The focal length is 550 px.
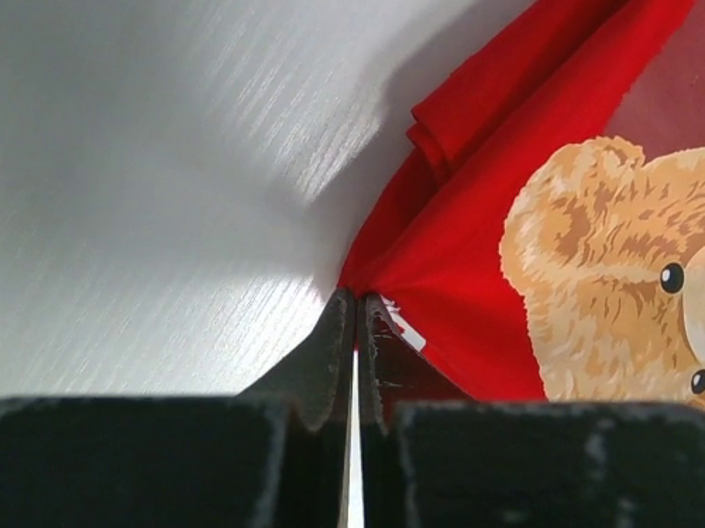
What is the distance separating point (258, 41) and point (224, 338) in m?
0.09

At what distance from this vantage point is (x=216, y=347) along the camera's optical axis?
16.9 centimetres

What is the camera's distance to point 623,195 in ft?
0.56

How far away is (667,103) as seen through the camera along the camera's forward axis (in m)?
0.17

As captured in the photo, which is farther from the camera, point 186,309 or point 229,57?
point 186,309

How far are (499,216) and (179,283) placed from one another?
0.10 meters

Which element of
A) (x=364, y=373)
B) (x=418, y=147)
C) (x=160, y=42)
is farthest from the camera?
(x=418, y=147)

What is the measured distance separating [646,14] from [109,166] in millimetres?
152

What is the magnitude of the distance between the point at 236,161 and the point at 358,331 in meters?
0.06

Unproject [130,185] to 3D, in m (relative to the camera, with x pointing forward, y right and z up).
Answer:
(0.142, -0.058, 0.021)

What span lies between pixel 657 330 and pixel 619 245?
0.04 m

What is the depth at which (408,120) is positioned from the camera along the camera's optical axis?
155mm

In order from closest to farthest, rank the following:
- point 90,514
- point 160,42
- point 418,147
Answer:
point 90,514
point 160,42
point 418,147

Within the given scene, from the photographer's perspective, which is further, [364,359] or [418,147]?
[418,147]

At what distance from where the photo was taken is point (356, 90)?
0.483ft

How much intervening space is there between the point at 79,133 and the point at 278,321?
0.251 feet

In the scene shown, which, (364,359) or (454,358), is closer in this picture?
(364,359)

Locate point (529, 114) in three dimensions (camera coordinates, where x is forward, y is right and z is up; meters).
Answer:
(0.152, 0.050, 0.042)

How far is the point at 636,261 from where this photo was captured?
181 millimetres

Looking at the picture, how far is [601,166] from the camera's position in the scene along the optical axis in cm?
16.6

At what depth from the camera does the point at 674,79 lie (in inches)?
6.45

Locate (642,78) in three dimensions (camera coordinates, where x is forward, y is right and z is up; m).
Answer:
(0.160, 0.088, 0.056)

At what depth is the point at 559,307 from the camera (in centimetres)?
17.7
